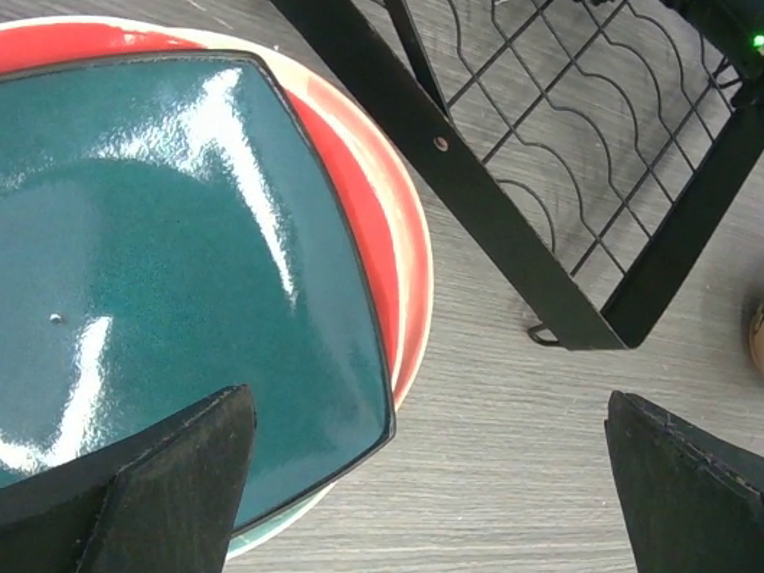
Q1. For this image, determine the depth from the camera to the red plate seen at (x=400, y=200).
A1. 29.7cm

